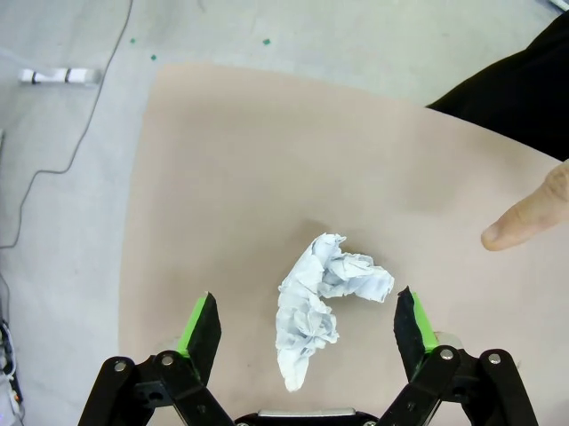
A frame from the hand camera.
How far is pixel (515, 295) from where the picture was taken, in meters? Approx. 0.195 m.
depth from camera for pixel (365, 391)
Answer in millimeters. Approx. 203 mm.
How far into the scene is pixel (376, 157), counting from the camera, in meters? Approx. 0.189 m.
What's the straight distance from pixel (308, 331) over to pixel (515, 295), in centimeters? Approx. 16.3 cm.
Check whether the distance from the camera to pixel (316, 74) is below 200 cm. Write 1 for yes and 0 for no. 1
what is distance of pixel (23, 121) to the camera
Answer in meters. Approx. 1.056 m.
